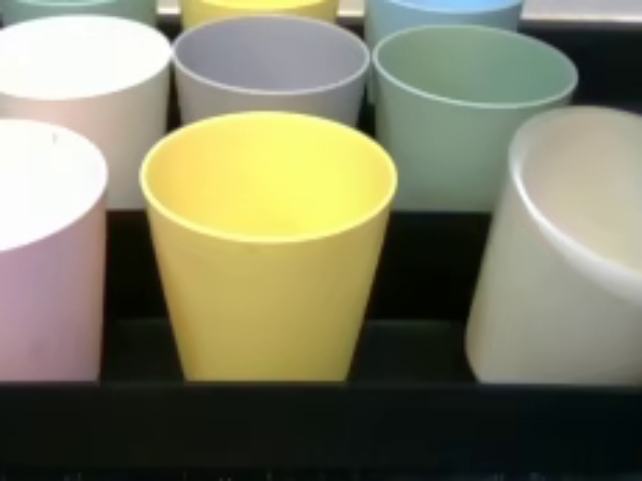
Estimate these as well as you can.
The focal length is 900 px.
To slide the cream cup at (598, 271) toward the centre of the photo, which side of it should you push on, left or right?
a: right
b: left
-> a
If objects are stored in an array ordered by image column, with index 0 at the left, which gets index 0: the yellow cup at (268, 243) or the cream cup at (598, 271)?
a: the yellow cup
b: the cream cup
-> a
